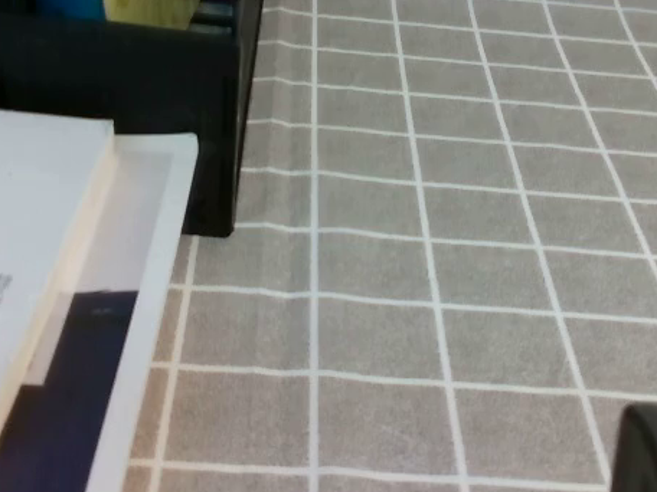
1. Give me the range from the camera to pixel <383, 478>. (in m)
0.283 m
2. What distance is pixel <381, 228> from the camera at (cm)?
37.5 cm
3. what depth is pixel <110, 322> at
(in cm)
25.9 cm
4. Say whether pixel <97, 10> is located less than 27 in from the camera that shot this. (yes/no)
yes
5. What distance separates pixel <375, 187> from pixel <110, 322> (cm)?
16.8 cm
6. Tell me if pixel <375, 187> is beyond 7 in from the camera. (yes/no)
yes
